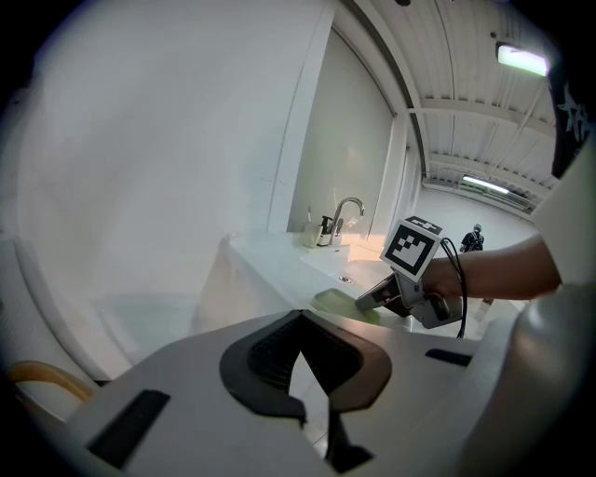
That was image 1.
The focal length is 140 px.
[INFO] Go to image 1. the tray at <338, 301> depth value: 26.9 cm
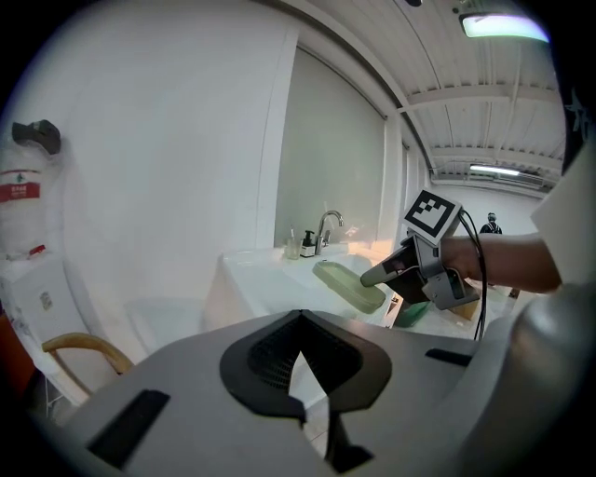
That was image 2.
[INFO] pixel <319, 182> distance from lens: 100.3 cm
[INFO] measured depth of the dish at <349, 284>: 23.4 cm
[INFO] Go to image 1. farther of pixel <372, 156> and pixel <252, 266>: pixel <372, 156>
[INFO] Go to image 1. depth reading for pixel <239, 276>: 38.1 cm
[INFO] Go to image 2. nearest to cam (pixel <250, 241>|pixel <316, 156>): pixel <250, 241>
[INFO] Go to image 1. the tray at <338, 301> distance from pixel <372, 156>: 157.4 cm
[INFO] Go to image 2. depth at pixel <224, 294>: 59.8 cm
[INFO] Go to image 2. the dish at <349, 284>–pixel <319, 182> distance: 91.6 cm
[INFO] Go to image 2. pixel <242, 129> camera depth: 51.6 cm
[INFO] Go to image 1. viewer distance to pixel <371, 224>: 176.3 cm
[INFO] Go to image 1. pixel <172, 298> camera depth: 35.7 cm
